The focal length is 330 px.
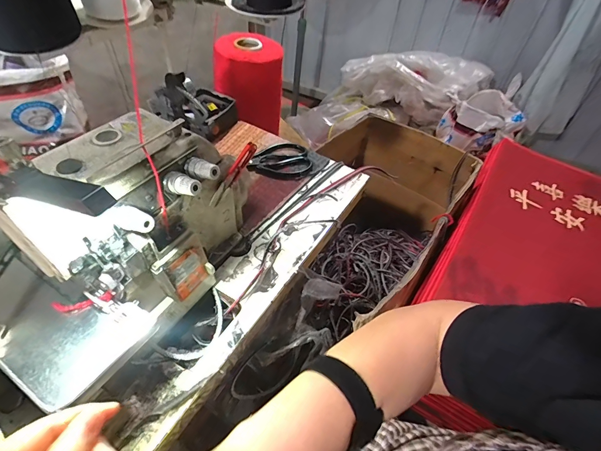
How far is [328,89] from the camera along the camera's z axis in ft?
8.653

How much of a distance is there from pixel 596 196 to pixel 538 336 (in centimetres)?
105.8

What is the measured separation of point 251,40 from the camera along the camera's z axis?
93.1cm

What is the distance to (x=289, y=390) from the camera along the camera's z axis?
0.840 ft

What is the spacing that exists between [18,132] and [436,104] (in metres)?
1.670

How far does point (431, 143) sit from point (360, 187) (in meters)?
0.507

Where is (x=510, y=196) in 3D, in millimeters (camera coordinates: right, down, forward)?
(614, -84, 974)

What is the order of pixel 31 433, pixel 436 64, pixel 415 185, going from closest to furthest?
pixel 31 433 → pixel 415 185 → pixel 436 64

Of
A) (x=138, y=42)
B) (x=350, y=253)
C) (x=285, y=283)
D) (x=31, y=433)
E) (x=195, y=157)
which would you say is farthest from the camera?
(x=138, y=42)

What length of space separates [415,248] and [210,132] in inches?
32.76

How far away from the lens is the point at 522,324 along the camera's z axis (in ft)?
0.836

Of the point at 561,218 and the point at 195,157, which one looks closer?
the point at 195,157

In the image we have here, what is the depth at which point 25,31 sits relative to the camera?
0.445 m

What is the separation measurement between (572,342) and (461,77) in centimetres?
156.9

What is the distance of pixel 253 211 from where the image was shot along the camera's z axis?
606 millimetres

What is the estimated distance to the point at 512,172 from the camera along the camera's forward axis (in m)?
1.014

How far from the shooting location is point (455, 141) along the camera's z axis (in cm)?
151.0

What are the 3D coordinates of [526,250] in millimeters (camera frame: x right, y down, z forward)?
(569, 63, 839)

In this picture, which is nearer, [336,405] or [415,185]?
[336,405]

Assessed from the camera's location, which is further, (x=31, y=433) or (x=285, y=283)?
(x=285, y=283)

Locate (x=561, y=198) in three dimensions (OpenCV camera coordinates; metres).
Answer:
(0.786, -0.081, 1.000)

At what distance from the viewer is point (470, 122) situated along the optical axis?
1391 millimetres

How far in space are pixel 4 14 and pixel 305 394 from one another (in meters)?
0.577
